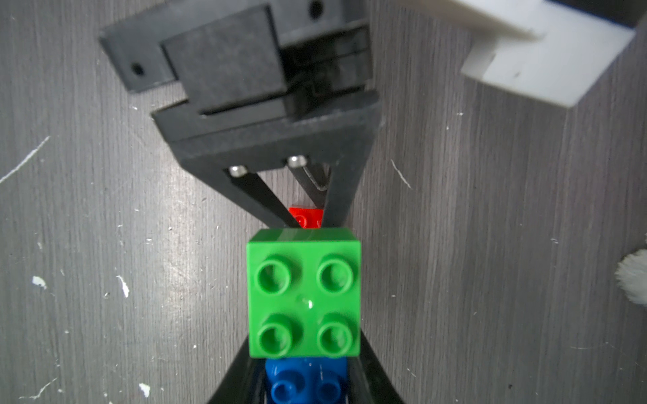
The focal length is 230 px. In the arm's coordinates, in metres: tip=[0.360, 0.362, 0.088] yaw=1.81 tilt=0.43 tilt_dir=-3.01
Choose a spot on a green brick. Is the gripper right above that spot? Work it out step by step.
Green brick: at (303, 292)
Going straight down, the gripper lands at: (315, 332)
Error right in the picture: about -0.006 m
Error up in the picture: about 0.027 m
Picture right, in the arm's axes = (cos(yaw), sin(yaw)) = (cos(1.81), sin(1.81)) = (-0.237, 0.972)
Picture up, in the arm's axes = (-sin(yaw), cos(yaw)) = (-0.972, -0.237)
Move = error right * picture right + error up * picture up = -0.006 * (-0.237, 0.972) + 0.027 * (-0.972, -0.237) = (-0.025, -0.012) m
Target = tip + move = (0.360, 0.362) + (-0.025, -0.012) = (0.335, 0.350) m
Distance to move = sqrt((-0.025)^2 + (-0.012)^2) = 0.028 m
Lined up (within 0.02 m)? 0.028 >= 0.02, so no
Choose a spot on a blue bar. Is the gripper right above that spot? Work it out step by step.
Blue bar: at (305, 380)
Going straight down, the gripper lands at: (315, 332)
Error right in the picture: about -0.005 m
Error up in the picture: about -0.007 m
Picture right, in the arm's axes = (cos(yaw), sin(yaw)) = (cos(1.81), sin(1.81)) = (-0.237, 0.972)
Picture up, in the arm's axes = (-sin(yaw), cos(yaw)) = (-0.972, -0.237)
Move = error right * picture right + error up * picture up = -0.005 * (-0.237, 0.972) + (-0.007) * (-0.972, -0.237) = (0.008, -0.003) m
Target = tip + move = (0.360, 0.362) + (0.008, -0.003) = (0.368, 0.359) m
Distance to move = sqrt(0.008^2 + (-0.003)^2) = 0.009 m
Lined up (within 0.02 m)? 0.009 < 0.02, so yes
